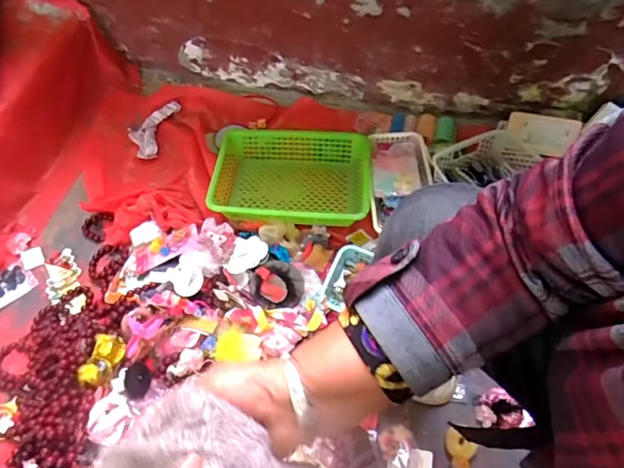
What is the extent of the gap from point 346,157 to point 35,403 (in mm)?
770

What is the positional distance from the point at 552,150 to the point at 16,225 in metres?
1.197

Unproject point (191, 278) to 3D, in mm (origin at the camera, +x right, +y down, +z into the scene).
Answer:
(-221, 82, 815)

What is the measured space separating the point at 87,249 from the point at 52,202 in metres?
0.171

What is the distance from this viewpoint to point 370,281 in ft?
1.090

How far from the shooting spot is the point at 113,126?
1143 mm

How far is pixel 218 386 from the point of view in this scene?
30.8 cm

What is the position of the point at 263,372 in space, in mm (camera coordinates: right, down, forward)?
(-35, 99, 322)

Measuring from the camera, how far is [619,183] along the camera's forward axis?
0.229m

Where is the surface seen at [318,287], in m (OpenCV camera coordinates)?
(0.011, 0.097, 0.819)

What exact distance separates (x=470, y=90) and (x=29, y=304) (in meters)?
1.065

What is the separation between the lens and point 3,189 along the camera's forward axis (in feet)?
3.171

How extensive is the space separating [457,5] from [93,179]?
882 millimetres

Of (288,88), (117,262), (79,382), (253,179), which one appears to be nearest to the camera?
(79,382)

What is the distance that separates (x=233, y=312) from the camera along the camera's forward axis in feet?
2.581

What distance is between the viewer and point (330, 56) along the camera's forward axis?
1.056m

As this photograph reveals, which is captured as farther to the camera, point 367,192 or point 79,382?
point 367,192

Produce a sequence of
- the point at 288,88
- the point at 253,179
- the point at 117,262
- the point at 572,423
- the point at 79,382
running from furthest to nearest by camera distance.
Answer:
the point at 288,88
the point at 253,179
the point at 117,262
the point at 79,382
the point at 572,423

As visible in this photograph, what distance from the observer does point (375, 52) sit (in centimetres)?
101.3

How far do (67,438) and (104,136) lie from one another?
2.411 feet

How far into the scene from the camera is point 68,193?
3.352 feet

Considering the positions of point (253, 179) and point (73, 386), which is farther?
point (253, 179)

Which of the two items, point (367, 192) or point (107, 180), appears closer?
point (367, 192)
